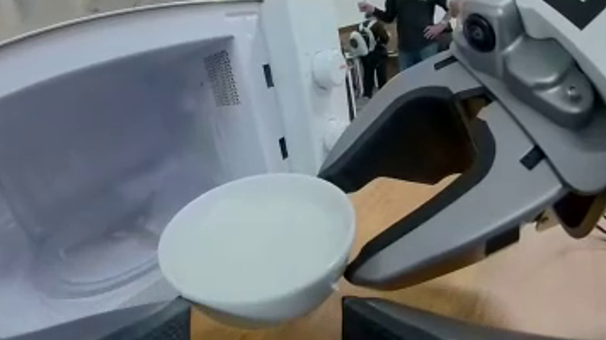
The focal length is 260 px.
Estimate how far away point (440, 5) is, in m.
1.650
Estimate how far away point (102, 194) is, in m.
0.396
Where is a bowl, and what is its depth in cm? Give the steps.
Position in the image: (257, 243)
Edges: (159, 249), (351, 249)
Apparent span = 351 - 159 = 192 px
Real span ~ 8.6 cm
Distance = focal length * real span / apparent span = 260 * 8.6 / 192 = 11.6 cm
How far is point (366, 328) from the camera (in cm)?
7.0
